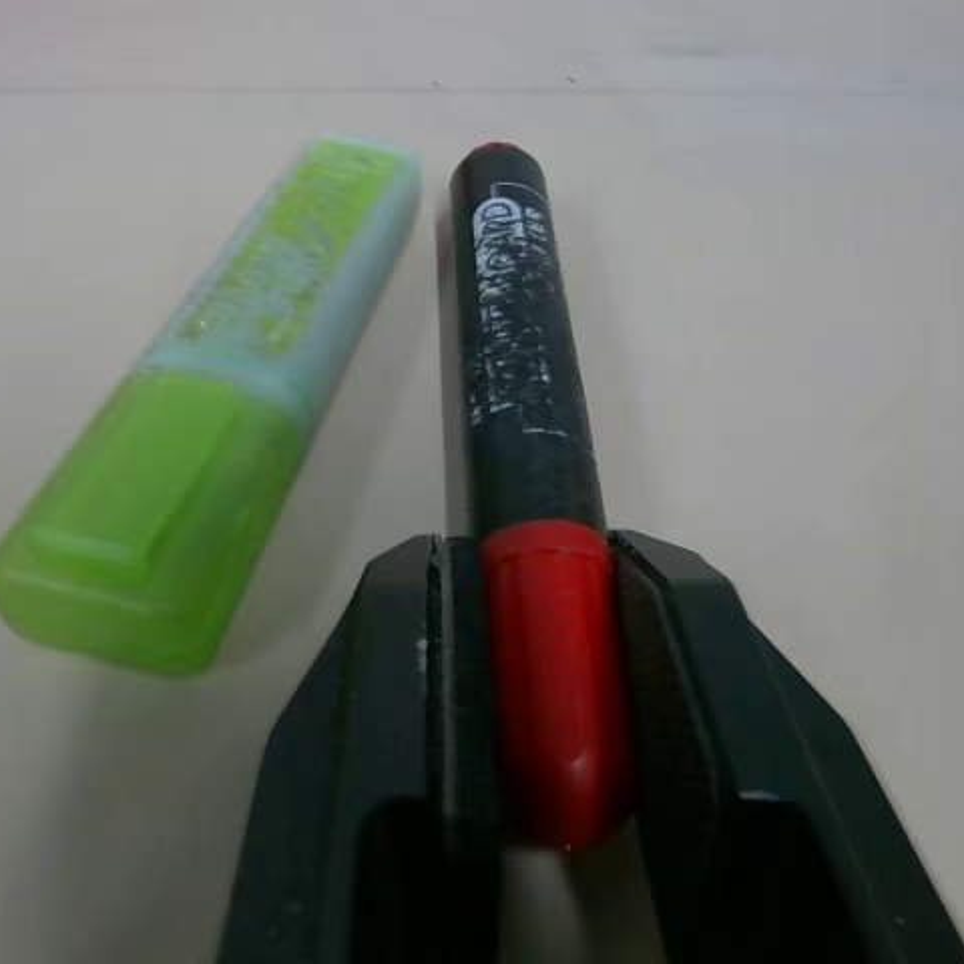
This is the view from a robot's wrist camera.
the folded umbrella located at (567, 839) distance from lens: not in this picture
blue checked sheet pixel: not in the image
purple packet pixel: no purple packet visible
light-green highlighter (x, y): (219, 472)
